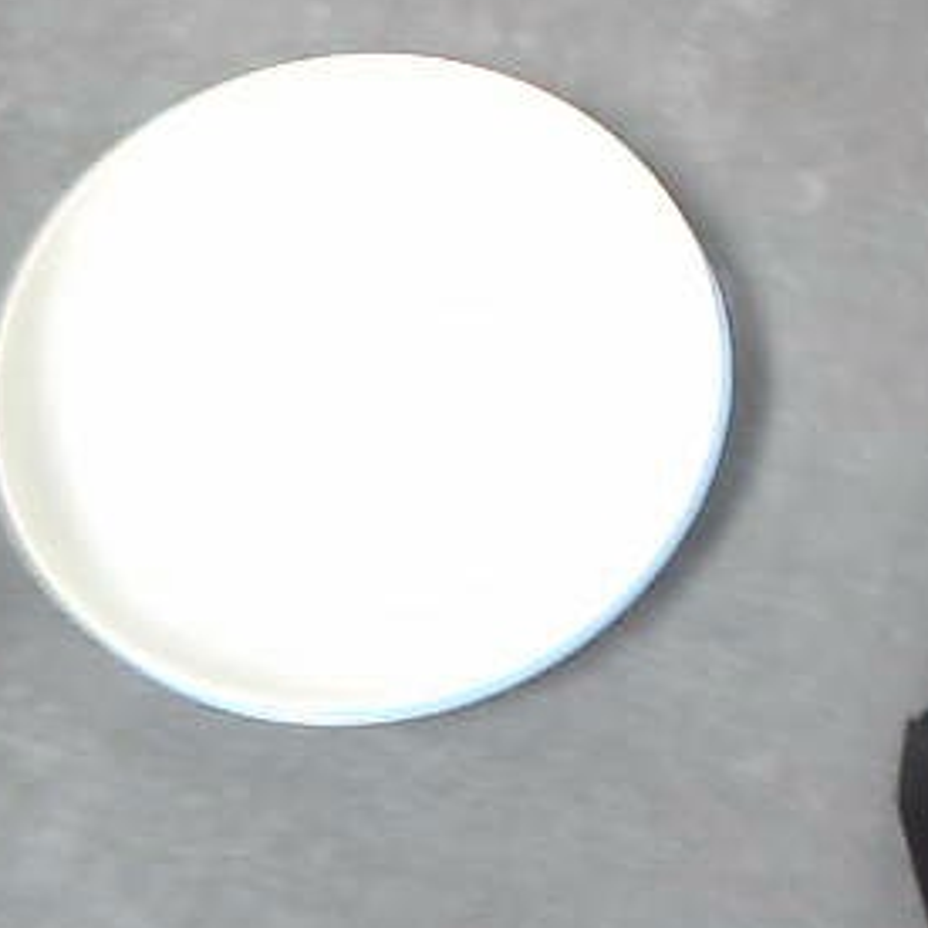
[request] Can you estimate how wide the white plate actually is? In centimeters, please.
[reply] about 20.6 cm
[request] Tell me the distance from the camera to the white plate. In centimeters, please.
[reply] about 44.8 cm
